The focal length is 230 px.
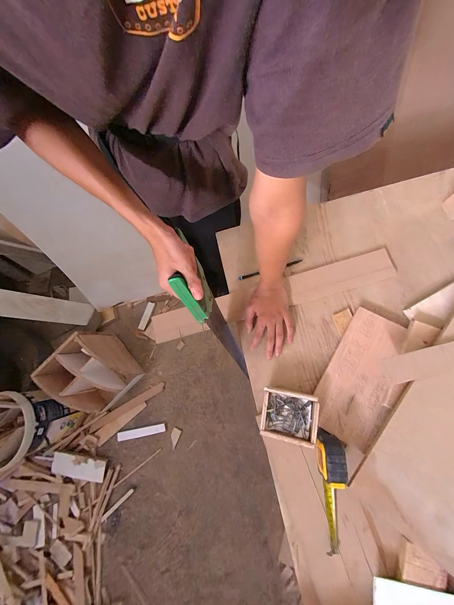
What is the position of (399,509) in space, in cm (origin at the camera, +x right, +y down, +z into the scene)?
(30.4, 36.5, 40.0)

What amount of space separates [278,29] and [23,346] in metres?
2.05

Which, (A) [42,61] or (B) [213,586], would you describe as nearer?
(A) [42,61]

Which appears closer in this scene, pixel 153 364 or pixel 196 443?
pixel 196 443

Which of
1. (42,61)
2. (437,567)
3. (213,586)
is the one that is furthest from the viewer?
(213,586)

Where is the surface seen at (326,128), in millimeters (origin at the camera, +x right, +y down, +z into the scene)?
(83, -146, 190)

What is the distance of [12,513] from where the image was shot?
1154 millimetres

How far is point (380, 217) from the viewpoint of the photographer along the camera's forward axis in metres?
0.59

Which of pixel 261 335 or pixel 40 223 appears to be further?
pixel 40 223

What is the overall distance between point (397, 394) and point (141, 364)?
1209 millimetres

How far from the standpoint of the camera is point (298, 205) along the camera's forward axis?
0.28 metres

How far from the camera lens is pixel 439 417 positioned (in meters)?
0.43

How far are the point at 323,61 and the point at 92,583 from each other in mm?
1862

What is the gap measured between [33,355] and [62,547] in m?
1.09

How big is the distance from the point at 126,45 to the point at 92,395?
1.36m

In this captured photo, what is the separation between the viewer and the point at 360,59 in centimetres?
15.7

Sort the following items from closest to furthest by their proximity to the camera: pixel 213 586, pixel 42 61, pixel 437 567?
1. pixel 42 61
2. pixel 437 567
3. pixel 213 586

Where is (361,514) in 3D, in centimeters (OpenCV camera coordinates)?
(26.7, 42.1, 45.0)

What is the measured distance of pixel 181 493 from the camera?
1.15 m

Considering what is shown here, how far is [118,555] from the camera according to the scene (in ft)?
3.58

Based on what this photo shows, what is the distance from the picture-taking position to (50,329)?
1.64 metres

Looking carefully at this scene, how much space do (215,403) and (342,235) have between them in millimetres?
1044

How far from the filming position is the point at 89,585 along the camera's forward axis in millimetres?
1054
